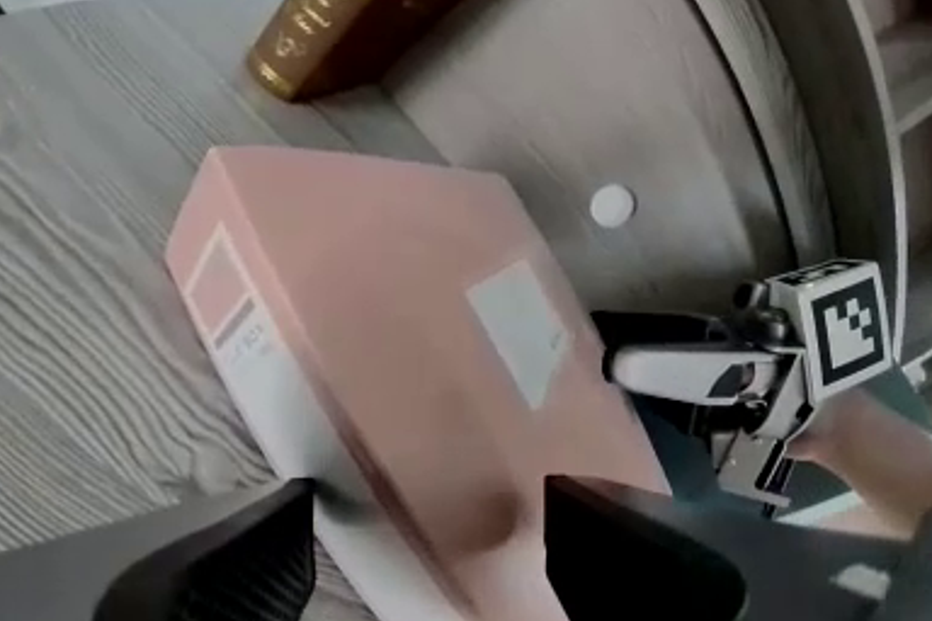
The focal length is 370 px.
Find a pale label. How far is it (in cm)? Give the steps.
Pixel: (515, 333)
Opposite edges: (495, 274), (554, 380)
Span in pixels = sqrt((554 - 495)^2 + (380 - 274)^2) = 121 px
Actual span: about 5.7 cm
Distance from the camera = focal length * actual span / span in pixels = 370 * 5.7 / 121 = 17.4 cm
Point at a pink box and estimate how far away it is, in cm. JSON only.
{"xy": [394, 350], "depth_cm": 10.5}
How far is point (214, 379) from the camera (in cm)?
11.5
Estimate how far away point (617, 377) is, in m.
0.186
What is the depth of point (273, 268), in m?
0.087
